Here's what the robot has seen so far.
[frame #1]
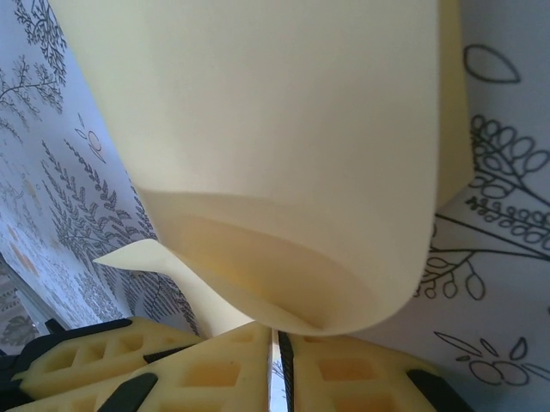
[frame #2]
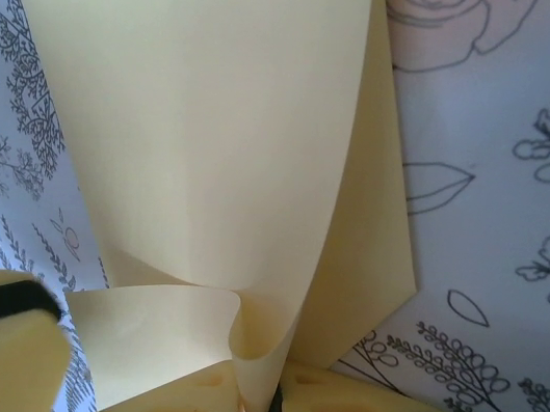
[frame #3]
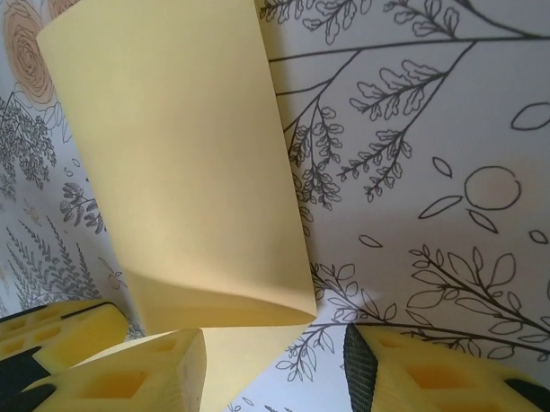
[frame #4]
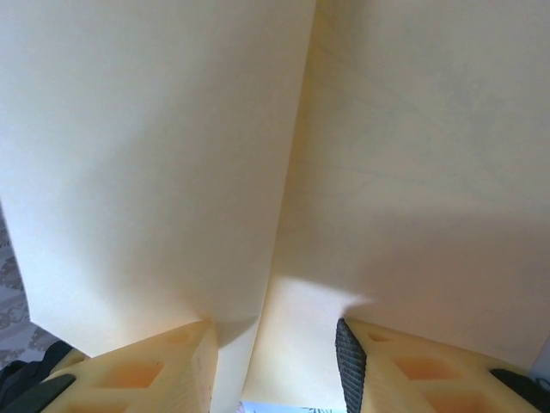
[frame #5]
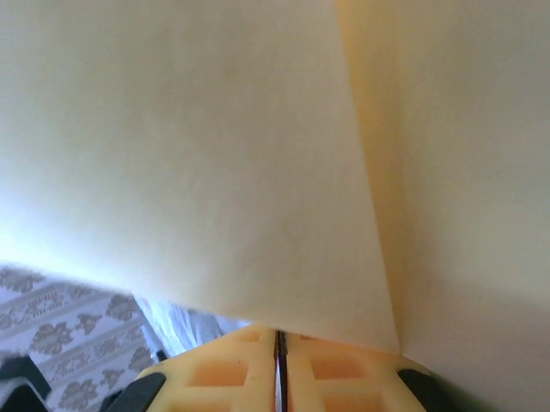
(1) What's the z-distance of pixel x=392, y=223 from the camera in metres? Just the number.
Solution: 0.060
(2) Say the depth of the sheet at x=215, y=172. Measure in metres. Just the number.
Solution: 0.067
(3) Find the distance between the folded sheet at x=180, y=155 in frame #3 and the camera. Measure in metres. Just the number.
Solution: 0.105
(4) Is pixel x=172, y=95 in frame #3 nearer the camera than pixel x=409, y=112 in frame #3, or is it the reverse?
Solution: pixel x=409, y=112 in frame #3
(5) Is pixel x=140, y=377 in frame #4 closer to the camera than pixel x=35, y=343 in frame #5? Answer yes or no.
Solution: yes
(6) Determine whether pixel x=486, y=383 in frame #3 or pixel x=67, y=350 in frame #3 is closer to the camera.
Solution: pixel x=486, y=383 in frame #3
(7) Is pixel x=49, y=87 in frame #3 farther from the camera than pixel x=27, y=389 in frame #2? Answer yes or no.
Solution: yes
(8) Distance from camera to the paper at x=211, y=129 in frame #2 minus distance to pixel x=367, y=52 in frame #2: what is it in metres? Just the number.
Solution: 0.021
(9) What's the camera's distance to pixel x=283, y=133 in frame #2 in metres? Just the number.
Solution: 0.071
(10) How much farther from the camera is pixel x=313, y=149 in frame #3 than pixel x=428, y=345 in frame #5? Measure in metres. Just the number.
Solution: 0.022
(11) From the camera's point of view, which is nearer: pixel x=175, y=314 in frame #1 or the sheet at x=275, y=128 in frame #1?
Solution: sheet at x=275, y=128 in frame #1
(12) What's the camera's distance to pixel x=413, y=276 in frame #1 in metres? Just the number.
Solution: 0.059
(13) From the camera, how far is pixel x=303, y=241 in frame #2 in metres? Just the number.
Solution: 0.075
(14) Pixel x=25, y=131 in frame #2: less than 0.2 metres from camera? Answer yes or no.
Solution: yes
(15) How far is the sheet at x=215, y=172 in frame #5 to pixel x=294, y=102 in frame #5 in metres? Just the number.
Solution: 0.020
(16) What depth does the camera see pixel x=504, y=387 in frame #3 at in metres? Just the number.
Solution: 0.059
